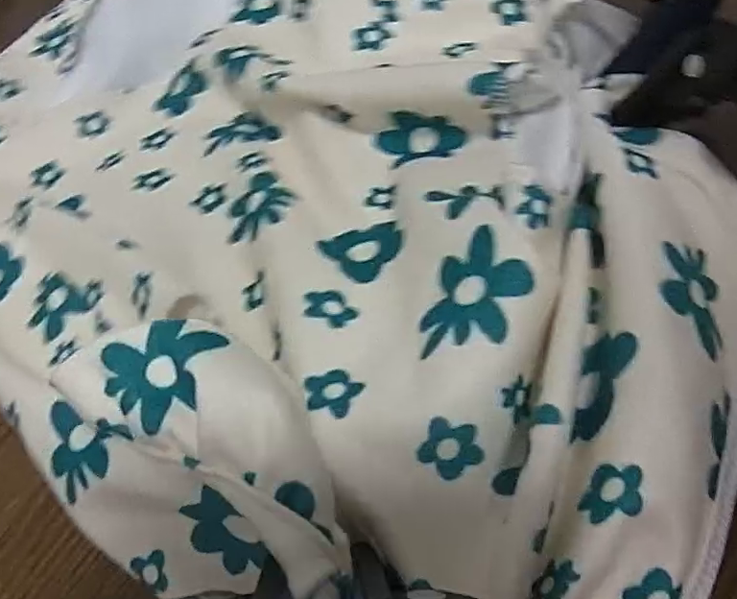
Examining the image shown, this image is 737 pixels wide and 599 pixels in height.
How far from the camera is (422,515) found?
0.454 ft

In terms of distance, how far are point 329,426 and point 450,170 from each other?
9.7 cm

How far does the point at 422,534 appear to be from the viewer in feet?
0.449

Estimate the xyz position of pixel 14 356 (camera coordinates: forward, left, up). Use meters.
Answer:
(0.215, 0.117, -0.017)

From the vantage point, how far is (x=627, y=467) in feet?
0.438

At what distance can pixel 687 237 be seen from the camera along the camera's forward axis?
0.587ft

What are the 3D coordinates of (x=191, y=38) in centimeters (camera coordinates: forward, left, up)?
(32.2, 8.3, 12.8)

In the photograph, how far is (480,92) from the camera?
0.736ft

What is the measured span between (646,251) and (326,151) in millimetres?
116

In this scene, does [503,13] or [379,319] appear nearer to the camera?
[379,319]

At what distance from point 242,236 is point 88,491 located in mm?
103

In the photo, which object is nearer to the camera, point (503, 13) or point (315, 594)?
point (315, 594)

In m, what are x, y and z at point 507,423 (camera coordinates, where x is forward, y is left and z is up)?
(0.146, -0.029, -0.026)

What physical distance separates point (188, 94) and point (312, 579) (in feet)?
0.795

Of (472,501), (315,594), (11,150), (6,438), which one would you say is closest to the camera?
(315,594)

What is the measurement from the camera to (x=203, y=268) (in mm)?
229

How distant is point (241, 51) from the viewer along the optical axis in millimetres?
286

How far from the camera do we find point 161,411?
0.142 meters

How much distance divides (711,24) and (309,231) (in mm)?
134

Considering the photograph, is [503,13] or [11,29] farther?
[11,29]

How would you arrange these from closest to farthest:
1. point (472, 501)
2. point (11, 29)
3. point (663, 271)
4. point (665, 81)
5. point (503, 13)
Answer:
point (472, 501) → point (663, 271) → point (665, 81) → point (503, 13) → point (11, 29)

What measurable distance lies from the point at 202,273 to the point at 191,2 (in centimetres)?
18.2

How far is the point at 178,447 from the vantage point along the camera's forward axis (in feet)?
0.458
